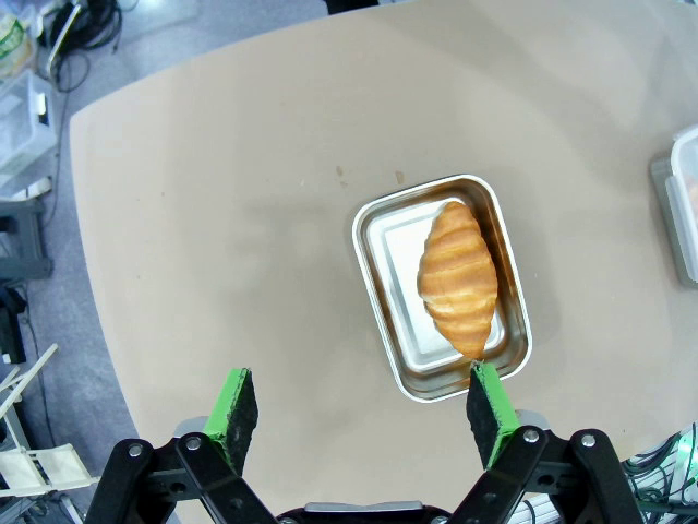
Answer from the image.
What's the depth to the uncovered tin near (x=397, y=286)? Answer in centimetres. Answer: It's about 37.3 centimetres away.
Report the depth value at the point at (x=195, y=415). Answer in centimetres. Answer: Around 40.5 centimetres.
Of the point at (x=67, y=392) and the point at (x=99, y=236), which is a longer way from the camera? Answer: I'd go with the point at (x=67, y=392).
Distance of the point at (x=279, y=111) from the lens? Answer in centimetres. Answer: Around 37.0 centimetres.
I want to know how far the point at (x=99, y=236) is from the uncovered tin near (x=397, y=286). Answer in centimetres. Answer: Close to 33.7 centimetres.
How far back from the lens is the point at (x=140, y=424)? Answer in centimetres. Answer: That's 41.1 centimetres.
